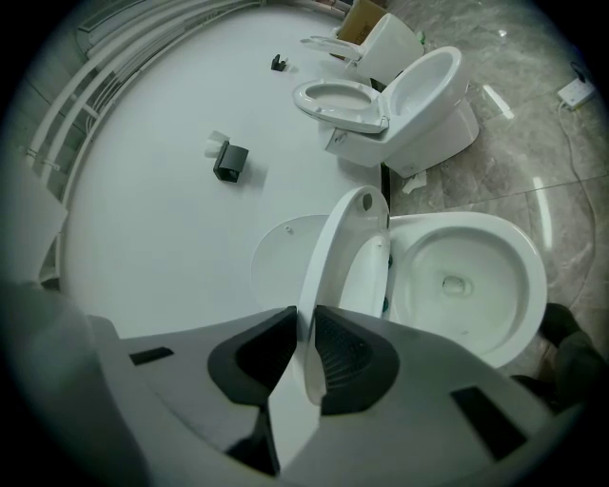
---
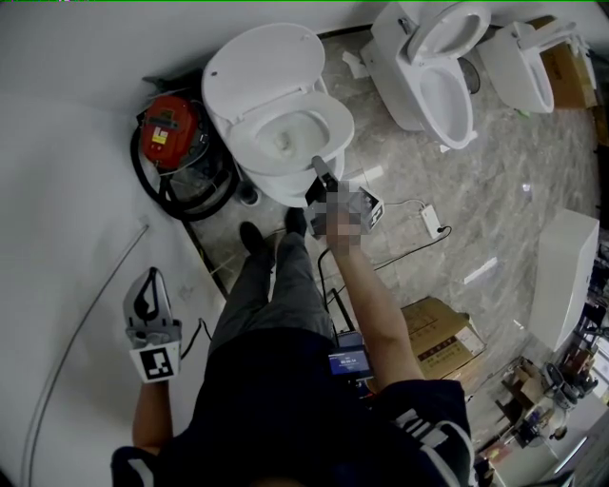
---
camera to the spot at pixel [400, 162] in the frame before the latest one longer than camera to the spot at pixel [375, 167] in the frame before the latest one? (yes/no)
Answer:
no
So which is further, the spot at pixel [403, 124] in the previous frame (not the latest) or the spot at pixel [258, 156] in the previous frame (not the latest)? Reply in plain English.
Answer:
The spot at pixel [258, 156] in the previous frame (not the latest), by depth.
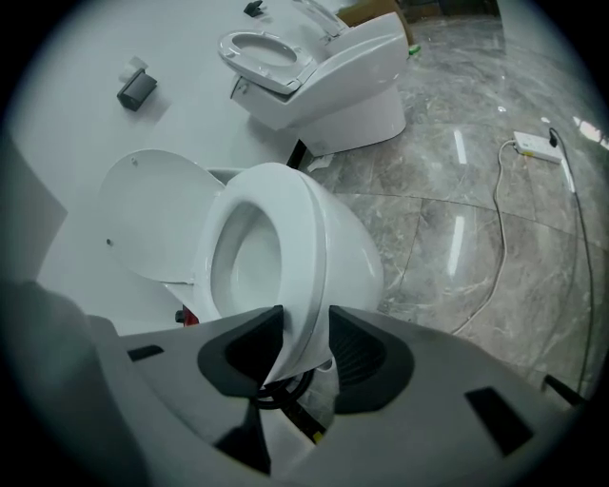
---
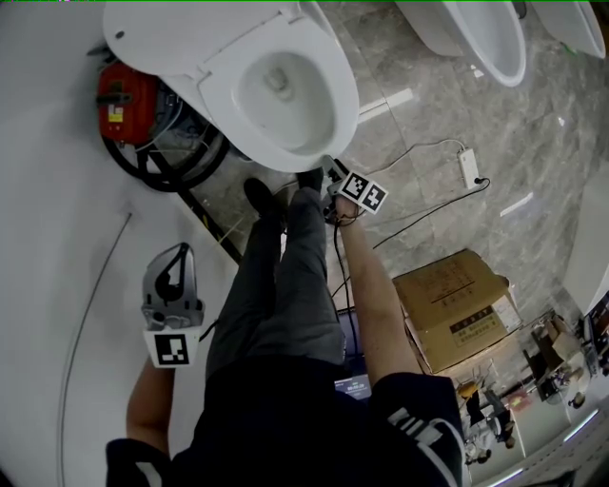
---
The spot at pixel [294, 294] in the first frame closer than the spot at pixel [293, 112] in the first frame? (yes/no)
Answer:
yes
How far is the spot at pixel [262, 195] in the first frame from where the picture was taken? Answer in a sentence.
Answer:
It's roughly 28.0 inches from the lens.
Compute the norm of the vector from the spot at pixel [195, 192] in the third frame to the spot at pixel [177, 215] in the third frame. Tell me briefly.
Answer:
roughly 3.3 inches
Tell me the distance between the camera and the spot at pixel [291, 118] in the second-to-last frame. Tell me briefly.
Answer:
Looks like 21.1 inches.
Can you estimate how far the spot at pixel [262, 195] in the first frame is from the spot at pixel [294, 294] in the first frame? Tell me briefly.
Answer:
Close to 21.3 inches.
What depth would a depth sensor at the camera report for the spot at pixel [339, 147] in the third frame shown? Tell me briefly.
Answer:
26.9 inches from the camera.
